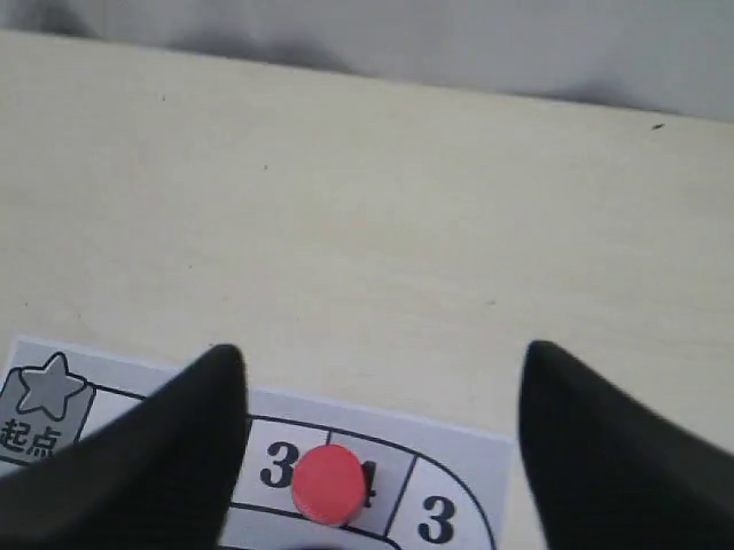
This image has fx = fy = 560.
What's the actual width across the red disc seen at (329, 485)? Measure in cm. 3.3
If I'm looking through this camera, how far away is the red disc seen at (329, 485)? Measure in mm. 255
